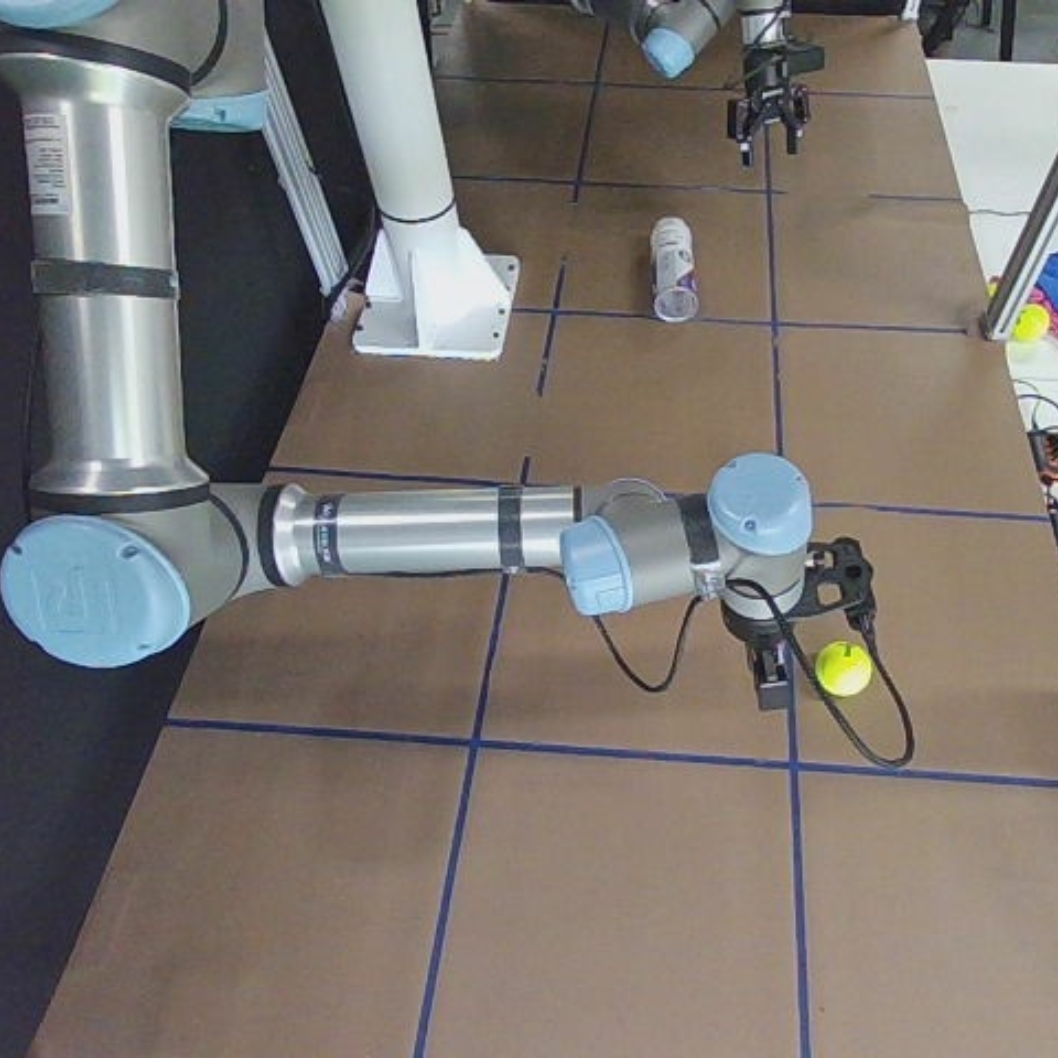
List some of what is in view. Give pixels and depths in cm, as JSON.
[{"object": "yellow tennis ball by post", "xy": [1032, 320], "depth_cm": 154.5}]
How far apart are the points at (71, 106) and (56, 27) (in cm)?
4.4
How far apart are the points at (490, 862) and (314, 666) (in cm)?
35.8
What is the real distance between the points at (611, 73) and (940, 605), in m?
1.519
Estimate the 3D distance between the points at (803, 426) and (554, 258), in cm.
60.2
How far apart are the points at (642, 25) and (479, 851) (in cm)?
126.8
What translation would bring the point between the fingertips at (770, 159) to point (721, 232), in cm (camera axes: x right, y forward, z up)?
-5.2, 25.8, -3.1
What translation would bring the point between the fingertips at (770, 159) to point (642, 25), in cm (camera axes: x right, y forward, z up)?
-21.4, -2.7, 20.8
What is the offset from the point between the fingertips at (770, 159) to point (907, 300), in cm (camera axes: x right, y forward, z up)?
27.7, 14.3, -19.7
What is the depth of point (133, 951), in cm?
88.9
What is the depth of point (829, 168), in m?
1.748
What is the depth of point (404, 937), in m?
0.896
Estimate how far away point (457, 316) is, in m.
1.436
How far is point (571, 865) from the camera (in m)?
0.939
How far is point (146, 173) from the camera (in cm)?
55.3
